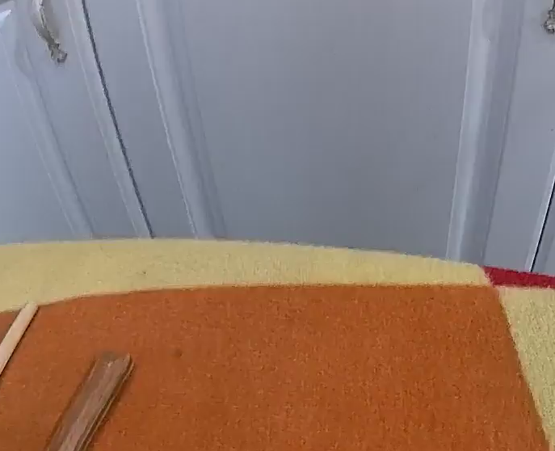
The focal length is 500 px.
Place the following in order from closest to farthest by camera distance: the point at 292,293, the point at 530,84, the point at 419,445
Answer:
1. the point at 419,445
2. the point at 292,293
3. the point at 530,84

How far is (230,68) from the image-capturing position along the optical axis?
452mm

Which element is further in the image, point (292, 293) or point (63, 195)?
point (63, 195)

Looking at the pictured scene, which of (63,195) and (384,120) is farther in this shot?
(63,195)

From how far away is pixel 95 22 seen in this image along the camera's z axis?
0.440 m

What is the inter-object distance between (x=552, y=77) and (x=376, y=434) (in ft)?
1.299

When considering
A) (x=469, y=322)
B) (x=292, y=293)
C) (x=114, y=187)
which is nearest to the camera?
(x=469, y=322)

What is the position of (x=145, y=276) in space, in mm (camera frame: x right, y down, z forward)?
(-49, 17, 180)

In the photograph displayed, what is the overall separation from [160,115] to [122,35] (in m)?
0.095

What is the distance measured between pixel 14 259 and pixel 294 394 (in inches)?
6.31

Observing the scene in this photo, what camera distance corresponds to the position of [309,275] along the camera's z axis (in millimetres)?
164

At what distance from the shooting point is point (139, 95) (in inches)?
19.06

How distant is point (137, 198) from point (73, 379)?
43.7 cm

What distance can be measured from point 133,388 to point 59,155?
18.78 inches

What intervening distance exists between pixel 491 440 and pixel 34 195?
610 millimetres

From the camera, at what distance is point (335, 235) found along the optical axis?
0.548 meters

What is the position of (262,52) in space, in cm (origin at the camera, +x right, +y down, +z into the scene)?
(-1.9, -16.0, 43.9)

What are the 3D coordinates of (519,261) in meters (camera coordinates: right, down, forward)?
(0.268, 0.029, 0.512)

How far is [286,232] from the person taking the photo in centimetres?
55.7

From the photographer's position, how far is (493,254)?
0.515 meters

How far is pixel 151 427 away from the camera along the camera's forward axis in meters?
0.125

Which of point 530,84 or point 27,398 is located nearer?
point 27,398

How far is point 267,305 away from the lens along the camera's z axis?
15.5cm
